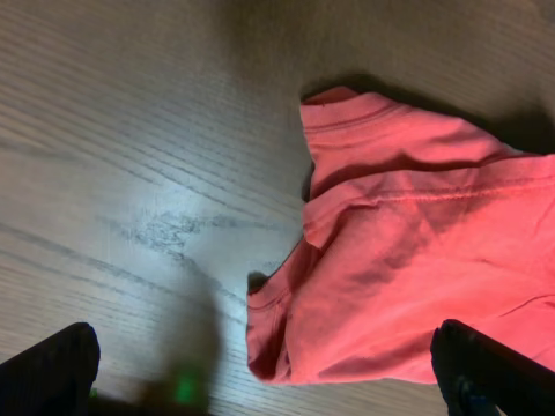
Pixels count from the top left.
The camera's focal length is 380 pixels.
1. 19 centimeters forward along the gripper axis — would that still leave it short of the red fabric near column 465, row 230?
no
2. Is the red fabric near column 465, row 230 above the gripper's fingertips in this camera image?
yes
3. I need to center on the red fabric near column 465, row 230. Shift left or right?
right
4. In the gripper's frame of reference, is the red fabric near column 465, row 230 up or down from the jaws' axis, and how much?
4.7 centimeters down
